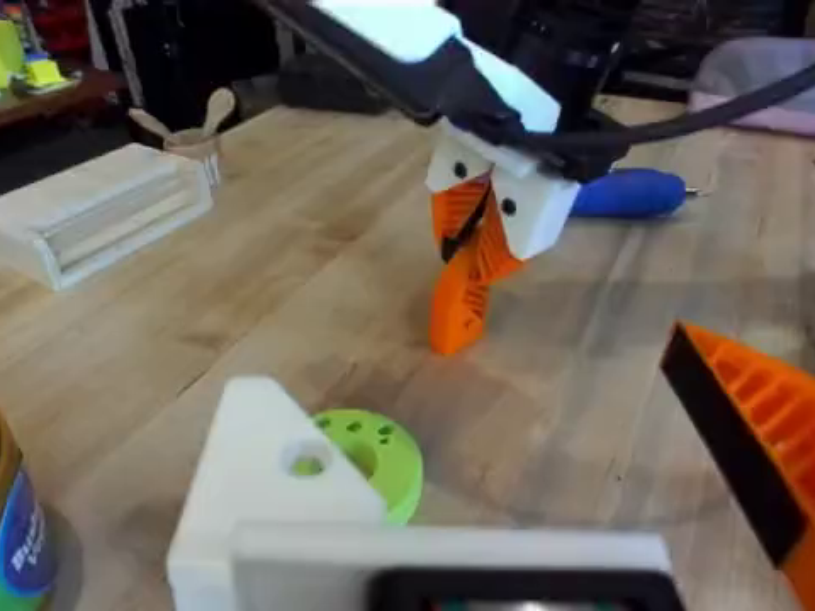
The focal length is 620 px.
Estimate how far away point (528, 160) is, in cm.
32.9
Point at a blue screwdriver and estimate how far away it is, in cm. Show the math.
Location: (625, 192)
Endpoints: (633, 168), (633, 218)
Size in pixels = 218 - 168 = 50 px
Real size ≈ 4.6 cm
Distance = focal length · real size / size in pixels = 620 · 4.6 / 50 = 57.0 cm
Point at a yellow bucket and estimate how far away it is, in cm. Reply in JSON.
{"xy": [5, 526], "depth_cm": 25.7}
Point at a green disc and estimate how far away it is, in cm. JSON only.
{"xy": [372, 459], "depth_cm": 36.2}
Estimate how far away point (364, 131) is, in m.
0.846
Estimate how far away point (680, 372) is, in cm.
15.7
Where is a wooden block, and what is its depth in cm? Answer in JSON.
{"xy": [99, 214], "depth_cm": 58.5}
